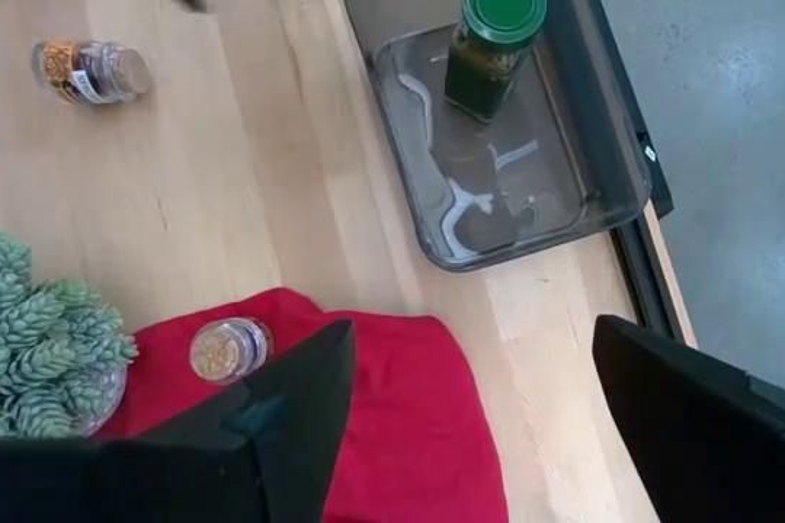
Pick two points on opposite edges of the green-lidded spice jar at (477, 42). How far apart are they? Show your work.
Real size ≈ 4.2 cm
Endpoints: (454, 31), (519, 63)
Apparent size = √((519 − 454)² + (63 − 31)²) = 72 px
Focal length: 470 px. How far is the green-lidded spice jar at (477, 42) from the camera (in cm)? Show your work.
Distance from the camera = focal length × real size ÷ apparent size = 470 × 4.2 ÷ 72 = 27.4 cm
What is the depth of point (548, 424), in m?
0.34
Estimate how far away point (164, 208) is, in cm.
35.1
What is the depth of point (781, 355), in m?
1.22
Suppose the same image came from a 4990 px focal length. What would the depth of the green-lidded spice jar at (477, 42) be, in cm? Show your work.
Distance from the camera = focal length × real size ÷ apparent size = 4990 × 4.2 ÷ 72 = 291.1 cm
